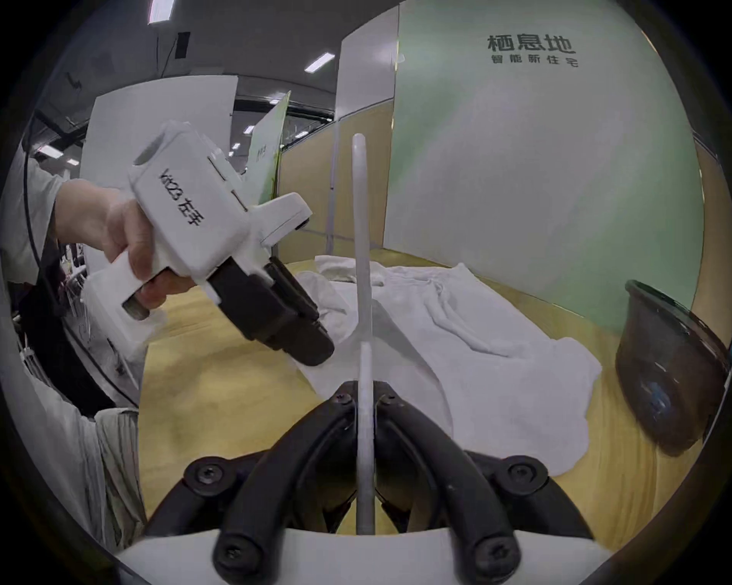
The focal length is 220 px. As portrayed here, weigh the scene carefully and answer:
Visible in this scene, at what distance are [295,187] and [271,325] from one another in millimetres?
1592

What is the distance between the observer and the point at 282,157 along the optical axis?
61.75 inches

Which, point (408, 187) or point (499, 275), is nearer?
point (499, 275)

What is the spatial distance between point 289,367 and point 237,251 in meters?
0.172

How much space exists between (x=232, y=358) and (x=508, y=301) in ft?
1.752

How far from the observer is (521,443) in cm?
13.9

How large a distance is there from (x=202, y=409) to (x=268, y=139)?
2527 millimetres

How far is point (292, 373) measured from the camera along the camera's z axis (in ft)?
0.774

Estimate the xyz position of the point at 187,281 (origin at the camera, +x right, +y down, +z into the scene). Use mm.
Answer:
(-155, -10, 147)

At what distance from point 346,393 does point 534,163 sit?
2.256 feet

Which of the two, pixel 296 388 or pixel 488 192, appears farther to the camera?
pixel 488 192

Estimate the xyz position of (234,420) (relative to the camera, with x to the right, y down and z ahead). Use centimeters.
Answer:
(-12.8, 12.5, 16.4)

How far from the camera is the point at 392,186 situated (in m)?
0.792

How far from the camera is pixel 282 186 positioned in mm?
1635

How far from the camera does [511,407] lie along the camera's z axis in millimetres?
181

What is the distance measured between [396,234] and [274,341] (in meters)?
0.747

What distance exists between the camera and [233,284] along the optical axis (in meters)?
0.123

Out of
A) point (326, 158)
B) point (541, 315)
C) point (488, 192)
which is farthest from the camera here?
point (326, 158)

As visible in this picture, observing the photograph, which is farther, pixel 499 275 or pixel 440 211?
pixel 440 211

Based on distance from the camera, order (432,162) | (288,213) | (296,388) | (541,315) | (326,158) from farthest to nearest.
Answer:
(326,158) > (432,162) > (541,315) > (296,388) > (288,213)

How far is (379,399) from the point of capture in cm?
8.7

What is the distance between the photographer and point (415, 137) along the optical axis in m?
0.654

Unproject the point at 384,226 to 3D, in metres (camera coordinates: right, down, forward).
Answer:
(0.078, -0.274, 0.870)
